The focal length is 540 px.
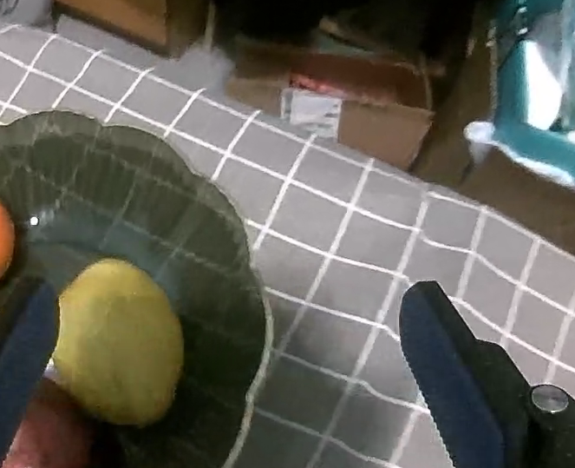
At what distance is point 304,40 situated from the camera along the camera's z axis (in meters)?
0.767

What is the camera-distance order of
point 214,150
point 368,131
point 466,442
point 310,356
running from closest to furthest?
point 466,442, point 310,356, point 214,150, point 368,131

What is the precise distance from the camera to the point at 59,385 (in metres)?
0.216

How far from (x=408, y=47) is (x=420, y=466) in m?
0.678

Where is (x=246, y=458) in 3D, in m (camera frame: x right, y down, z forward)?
(-0.017, 0.109, 0.243)

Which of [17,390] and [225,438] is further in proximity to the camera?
[225,438]

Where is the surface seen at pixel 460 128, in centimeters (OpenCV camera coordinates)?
(19.3, -11.0, 56.2)

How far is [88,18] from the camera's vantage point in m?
0.841

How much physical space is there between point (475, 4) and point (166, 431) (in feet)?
1.795

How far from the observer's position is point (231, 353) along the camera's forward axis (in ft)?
0.839

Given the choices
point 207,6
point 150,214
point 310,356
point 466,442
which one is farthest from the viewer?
point 207,6

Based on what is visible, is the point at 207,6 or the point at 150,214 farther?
the point at 207,6

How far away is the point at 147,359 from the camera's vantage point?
0.221 m

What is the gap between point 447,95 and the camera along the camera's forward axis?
2.153 ft

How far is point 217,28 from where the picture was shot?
85.1cm

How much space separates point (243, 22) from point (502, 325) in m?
0.608

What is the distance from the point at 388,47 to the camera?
0.778 meters

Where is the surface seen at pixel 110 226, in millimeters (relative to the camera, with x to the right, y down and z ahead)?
(-103, -3, 303)

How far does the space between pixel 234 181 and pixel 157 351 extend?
12.9 centimetres

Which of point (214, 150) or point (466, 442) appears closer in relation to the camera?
point (466, 442)

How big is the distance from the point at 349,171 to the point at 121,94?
0.158 m

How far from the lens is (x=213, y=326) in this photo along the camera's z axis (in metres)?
0.273

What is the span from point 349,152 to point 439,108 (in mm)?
396
